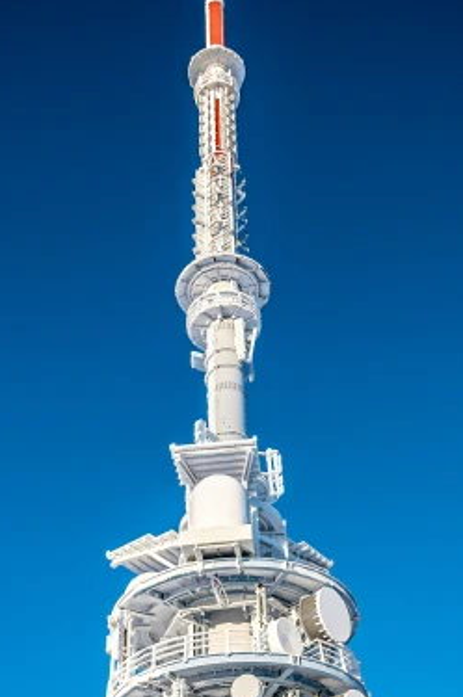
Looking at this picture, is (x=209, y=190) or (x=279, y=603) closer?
(x=279, y=603)

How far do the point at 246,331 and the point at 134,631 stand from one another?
18.5 metres

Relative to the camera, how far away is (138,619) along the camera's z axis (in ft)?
134

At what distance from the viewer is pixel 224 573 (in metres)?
38.2

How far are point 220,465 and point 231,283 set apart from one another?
498 inches

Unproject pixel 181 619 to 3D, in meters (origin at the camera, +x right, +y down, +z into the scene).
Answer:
(-2.05, 11.10, 39.42)

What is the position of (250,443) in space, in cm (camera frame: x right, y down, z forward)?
(84, 429, 4370)

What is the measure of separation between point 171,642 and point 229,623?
3.02 m

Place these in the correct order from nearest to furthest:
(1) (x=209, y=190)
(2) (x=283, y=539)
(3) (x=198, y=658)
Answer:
(3) (x=198, y=658), (2) (x=283, y=539), (1) (x=209, y=190)

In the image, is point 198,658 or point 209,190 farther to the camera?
point 209,190

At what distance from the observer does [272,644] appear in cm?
3508

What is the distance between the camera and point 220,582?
38794 mm

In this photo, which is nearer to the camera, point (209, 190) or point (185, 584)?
point (185, 584)

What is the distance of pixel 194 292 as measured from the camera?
54.9m

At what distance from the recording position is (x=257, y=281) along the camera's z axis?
179 ft

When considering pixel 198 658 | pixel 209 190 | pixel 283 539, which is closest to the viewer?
pixel 198 658

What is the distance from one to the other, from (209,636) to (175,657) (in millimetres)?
1626

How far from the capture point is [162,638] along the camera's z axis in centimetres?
4116

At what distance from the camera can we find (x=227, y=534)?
126 feet

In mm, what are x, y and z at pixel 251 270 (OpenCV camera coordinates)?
(1133, -4155, 54072)

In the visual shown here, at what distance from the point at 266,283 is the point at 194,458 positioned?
46.2 feet

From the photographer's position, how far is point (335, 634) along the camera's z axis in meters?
37.0

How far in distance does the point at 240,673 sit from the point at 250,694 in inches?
60.2
